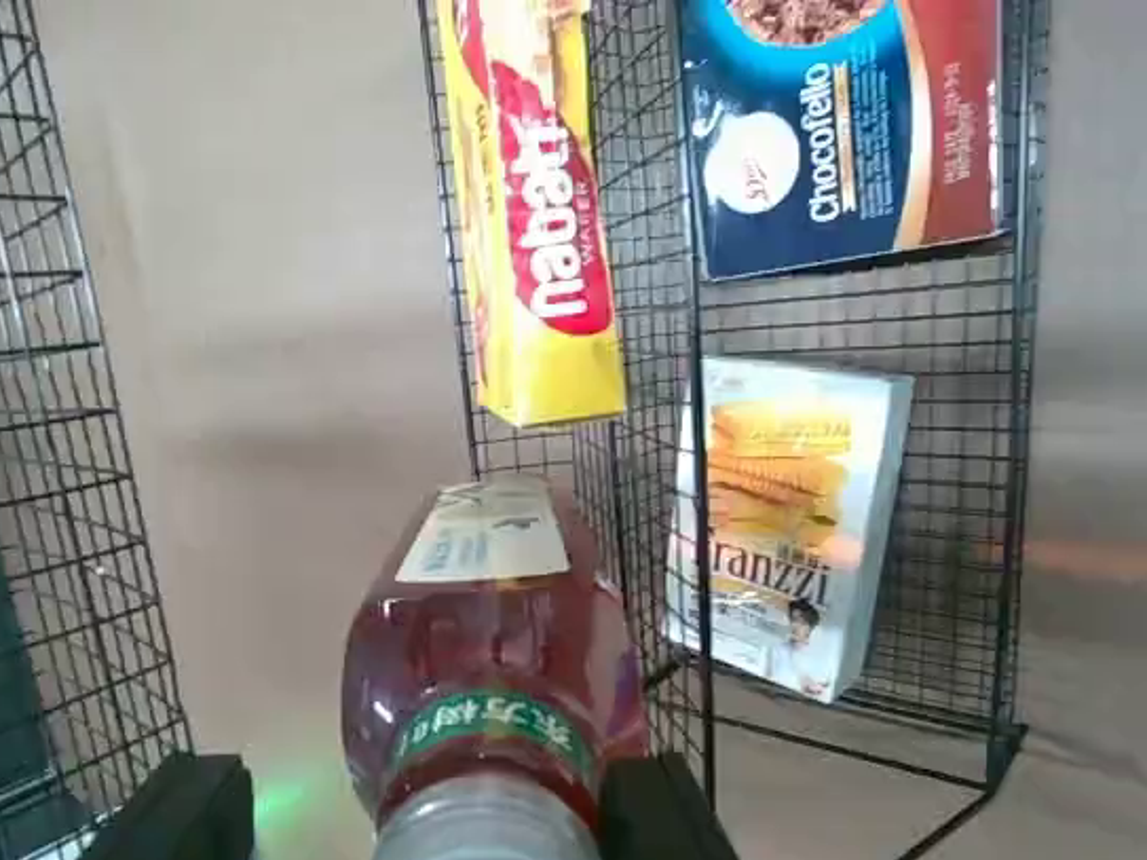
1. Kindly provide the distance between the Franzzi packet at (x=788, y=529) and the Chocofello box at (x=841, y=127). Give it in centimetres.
17.4cm.
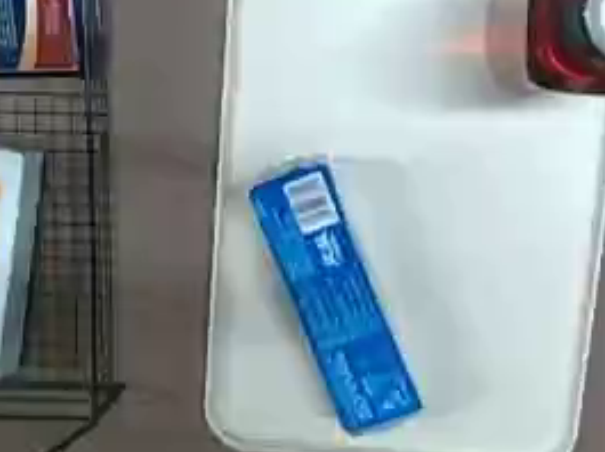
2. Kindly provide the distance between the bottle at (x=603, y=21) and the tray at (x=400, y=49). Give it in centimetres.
25.7cm.
